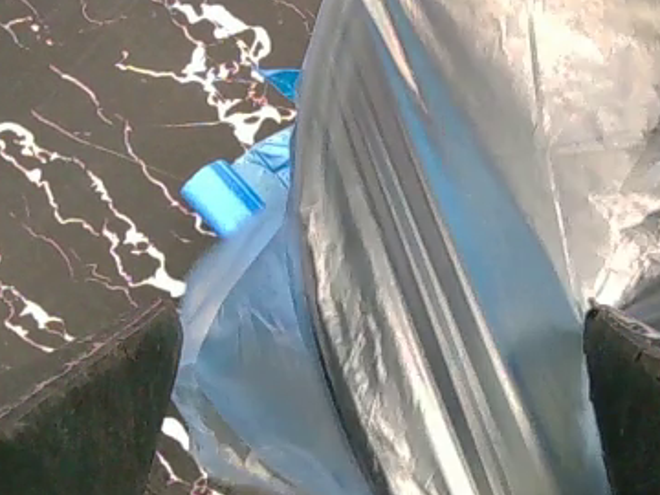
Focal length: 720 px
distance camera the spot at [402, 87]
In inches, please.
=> Approximately 5.3 inches.
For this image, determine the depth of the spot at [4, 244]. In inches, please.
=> Approximately 16.2 inches.
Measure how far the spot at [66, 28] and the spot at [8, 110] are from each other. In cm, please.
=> Approximately 6.1 centimetres.
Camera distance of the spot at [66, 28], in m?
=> Approximately 0.438 metres.
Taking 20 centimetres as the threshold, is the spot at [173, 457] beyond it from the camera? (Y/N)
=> Y.
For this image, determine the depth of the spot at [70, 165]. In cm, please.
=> Approximately 41.9 centimetres.
